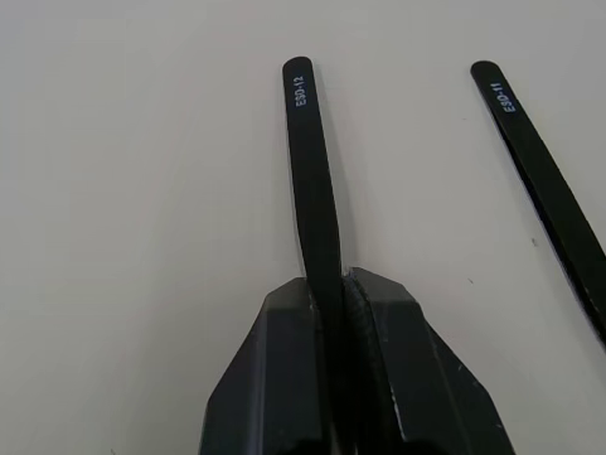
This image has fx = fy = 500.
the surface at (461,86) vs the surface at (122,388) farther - The surface at (461,86).
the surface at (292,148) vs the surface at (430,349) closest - The surface at (430,349).
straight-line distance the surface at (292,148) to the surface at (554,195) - 0.062 m.
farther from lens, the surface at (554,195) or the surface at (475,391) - The surface at (554,195).
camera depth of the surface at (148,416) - 0.096 m.
